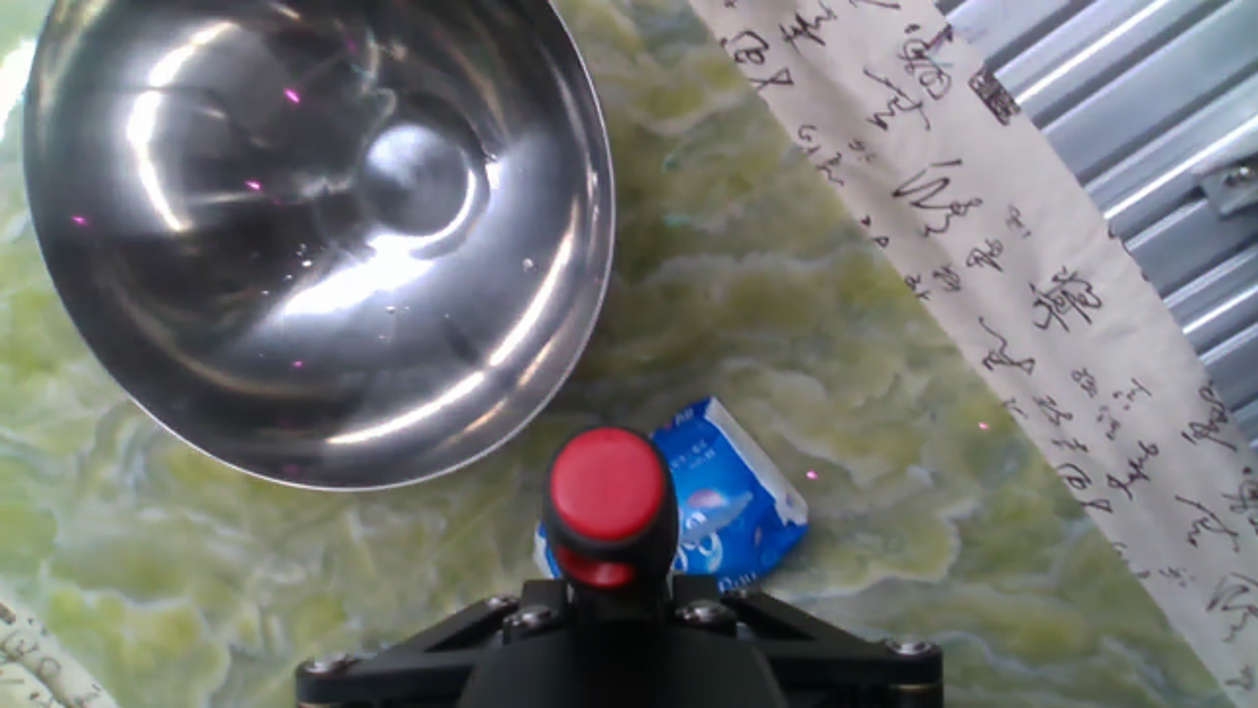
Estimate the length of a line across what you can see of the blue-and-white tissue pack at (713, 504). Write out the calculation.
Physical size ≈ 10.4 cm
Endpoints: (653, 433), (770, 571)
Apparent size = √((770 - 653)² + (571 - 433)²) = 181 px
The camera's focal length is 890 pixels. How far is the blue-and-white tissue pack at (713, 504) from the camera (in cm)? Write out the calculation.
Distance from the camera = focal length · physical size / apparent size = 890 · 10.4 / 181 = 51.1 cm
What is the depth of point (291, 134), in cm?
46.2
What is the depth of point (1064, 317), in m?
0.496
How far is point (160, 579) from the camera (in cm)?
61.1
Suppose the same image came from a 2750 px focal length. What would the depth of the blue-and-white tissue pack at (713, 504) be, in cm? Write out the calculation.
Distance from the camera = focal length · physical size / apparent size = 2750 · 10.4 / 181 = 158.0 cm
